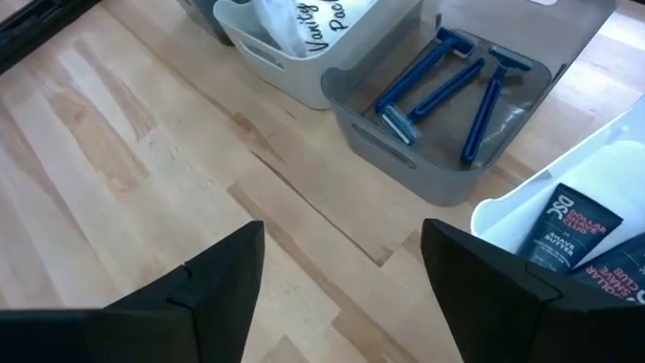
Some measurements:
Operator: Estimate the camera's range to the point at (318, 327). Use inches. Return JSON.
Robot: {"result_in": 10.3}
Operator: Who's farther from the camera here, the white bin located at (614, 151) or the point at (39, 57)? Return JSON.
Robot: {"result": "point at (39, 57)"}
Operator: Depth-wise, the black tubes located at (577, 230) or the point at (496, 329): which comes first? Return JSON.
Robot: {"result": "point at (496, 329)"}
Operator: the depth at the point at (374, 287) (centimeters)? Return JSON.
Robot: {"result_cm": 26.7}
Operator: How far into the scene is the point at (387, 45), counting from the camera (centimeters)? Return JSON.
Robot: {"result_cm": 33.7}
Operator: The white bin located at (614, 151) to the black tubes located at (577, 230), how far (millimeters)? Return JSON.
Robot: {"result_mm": 83}
